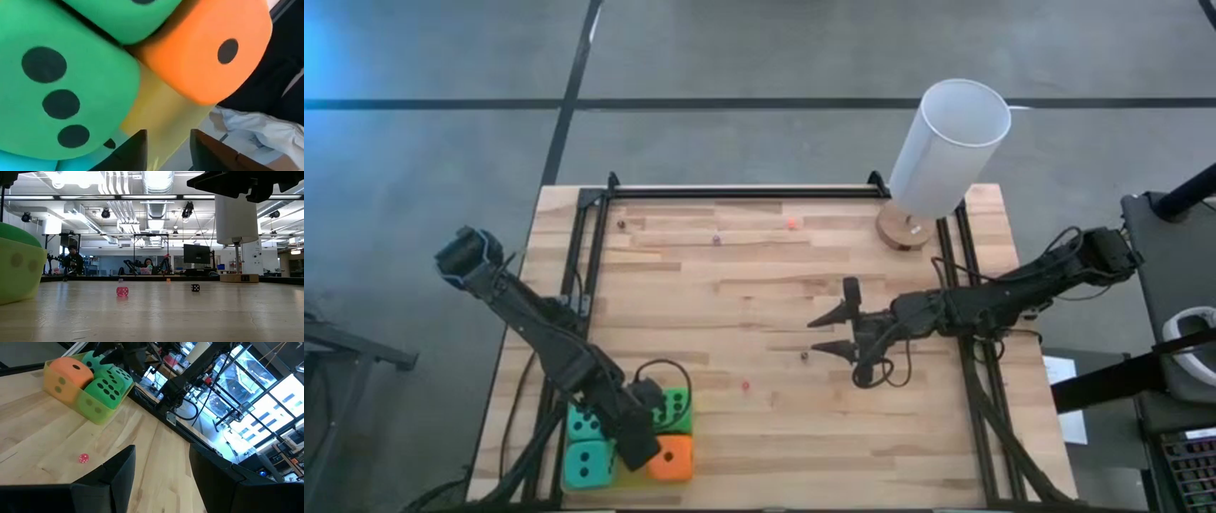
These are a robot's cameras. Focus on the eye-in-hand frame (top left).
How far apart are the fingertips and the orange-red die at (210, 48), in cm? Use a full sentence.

The straight-line distance between the gripper tips and the orange-red die at (210, 48) is 5.7 cm.

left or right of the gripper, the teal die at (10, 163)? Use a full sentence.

Relative to the gripper, the teal die at (10, 163) is on the left.

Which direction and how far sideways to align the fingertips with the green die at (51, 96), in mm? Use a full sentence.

The lateral offset of the green die at (51, 96) from the gripper fingertips is 59 mm left.

